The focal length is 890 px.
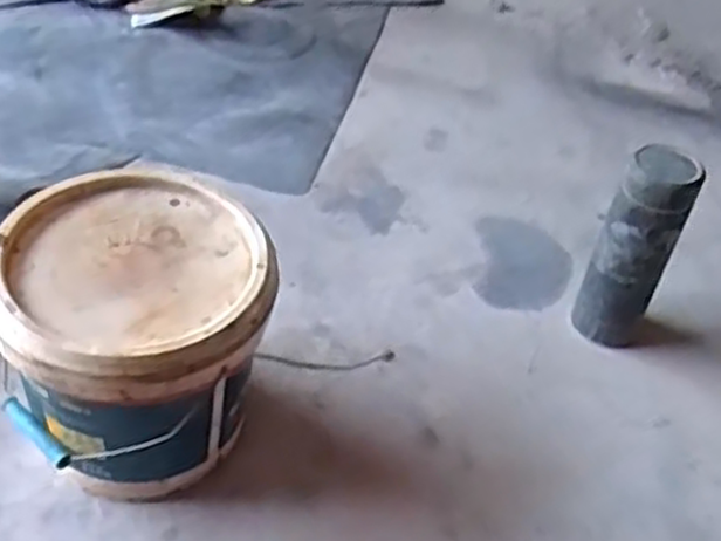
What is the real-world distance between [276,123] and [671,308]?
20.70 inches

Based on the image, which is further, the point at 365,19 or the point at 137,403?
the point at 365,19

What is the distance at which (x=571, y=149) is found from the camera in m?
1.147

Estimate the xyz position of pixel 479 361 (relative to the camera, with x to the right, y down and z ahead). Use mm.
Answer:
(118, 90, 882)

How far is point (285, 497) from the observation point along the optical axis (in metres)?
0.755

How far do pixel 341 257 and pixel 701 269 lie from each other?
0.398m

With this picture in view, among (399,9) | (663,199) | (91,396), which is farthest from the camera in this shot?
(399,9)

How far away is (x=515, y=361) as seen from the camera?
88.4 cm

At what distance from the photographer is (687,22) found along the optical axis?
4.668 feet

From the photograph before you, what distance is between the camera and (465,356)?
886 millimetres

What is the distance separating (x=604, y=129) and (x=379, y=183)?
13.02 inches

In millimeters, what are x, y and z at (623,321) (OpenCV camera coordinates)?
(263, 51, 895)

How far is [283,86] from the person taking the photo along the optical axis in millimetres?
1188

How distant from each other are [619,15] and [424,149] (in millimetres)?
514

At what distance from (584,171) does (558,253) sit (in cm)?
16.8

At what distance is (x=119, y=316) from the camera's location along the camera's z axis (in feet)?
2.056

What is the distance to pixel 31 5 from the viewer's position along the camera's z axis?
124.9 centimetres

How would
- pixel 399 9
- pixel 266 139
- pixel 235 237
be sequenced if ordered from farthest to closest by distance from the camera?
pixel 399 9, pixel 266 139, pixel 235 237

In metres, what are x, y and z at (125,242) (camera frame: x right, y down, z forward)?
(-0.182, -0.021, 0.682)

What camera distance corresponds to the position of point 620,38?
137.1 centimetres

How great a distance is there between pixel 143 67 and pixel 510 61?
520 mm

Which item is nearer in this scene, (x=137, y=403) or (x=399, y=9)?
(x=137, y=403)

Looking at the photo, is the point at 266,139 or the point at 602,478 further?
the point at 266,139
